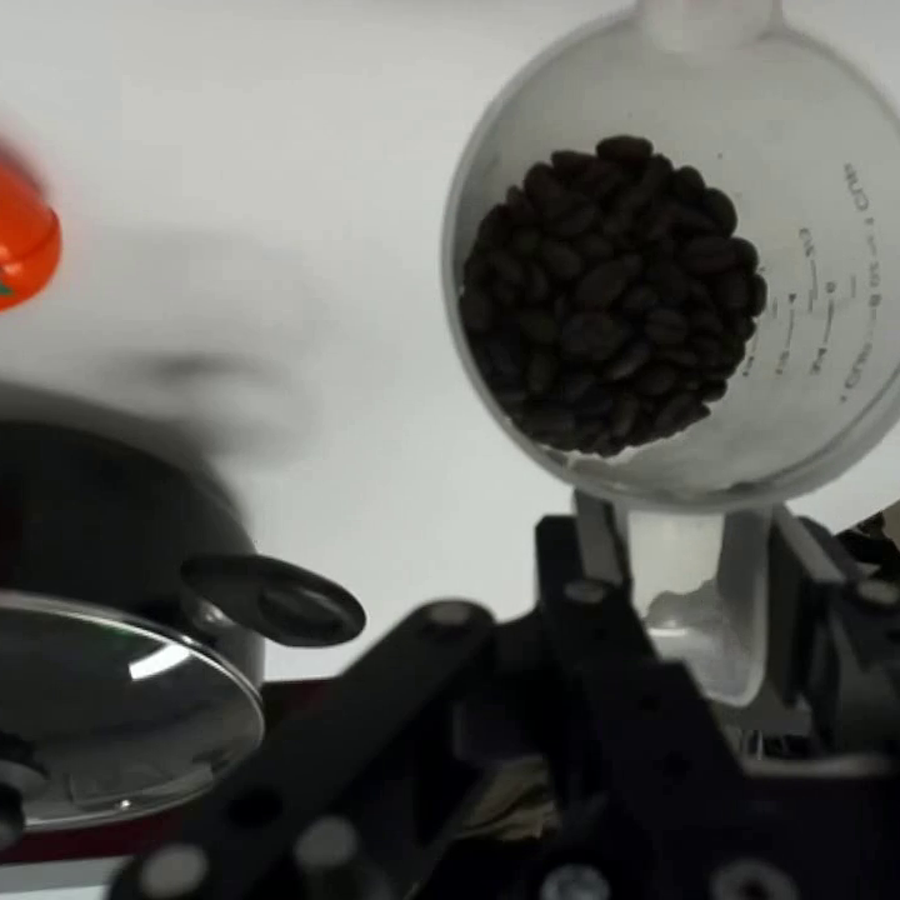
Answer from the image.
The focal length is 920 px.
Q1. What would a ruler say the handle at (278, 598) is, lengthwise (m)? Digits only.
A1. 0.080

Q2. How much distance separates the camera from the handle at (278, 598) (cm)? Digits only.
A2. 38.4

